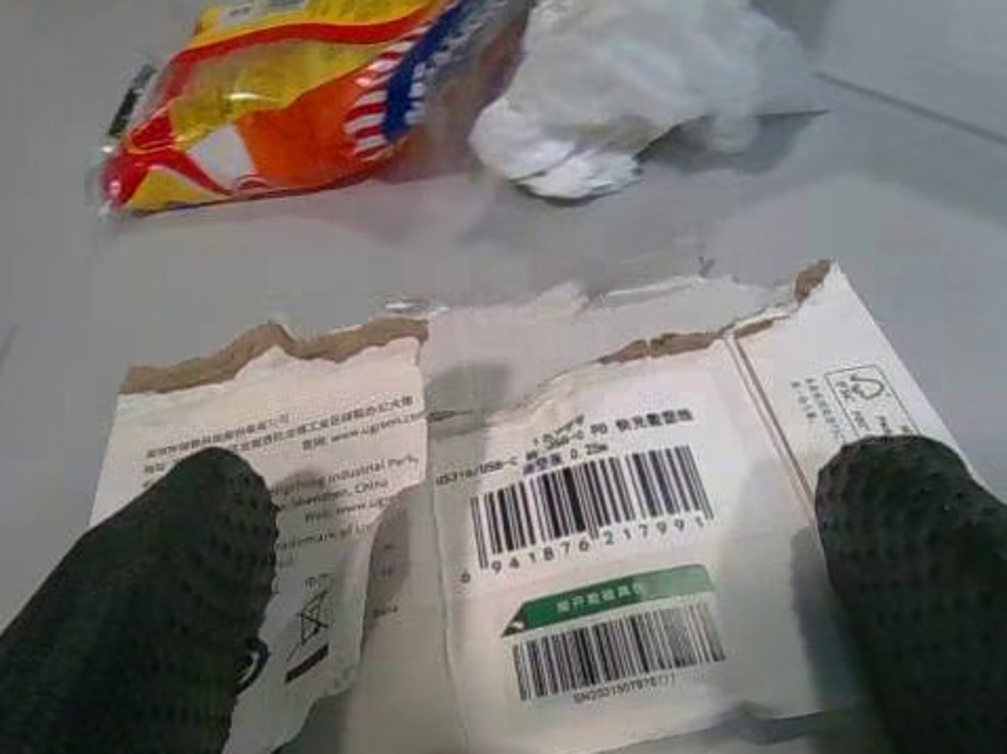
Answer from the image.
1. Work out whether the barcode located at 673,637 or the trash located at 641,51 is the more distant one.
The trash lies farther out.
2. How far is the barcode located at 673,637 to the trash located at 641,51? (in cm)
It's about 10 cm.
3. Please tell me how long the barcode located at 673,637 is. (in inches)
It measures roughly 1 in.
